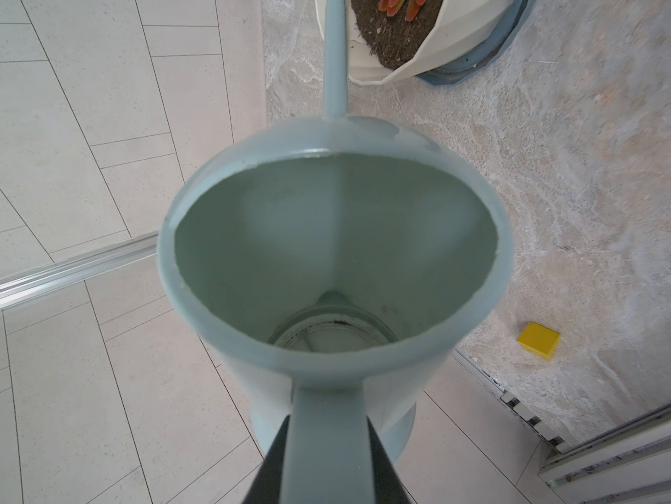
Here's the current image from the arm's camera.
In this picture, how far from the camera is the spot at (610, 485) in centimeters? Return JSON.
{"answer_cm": 31.0}
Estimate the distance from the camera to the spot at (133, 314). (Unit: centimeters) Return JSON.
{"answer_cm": 48.3}
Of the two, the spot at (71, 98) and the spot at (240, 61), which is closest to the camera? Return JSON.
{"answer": "spot at (71, 98)"}
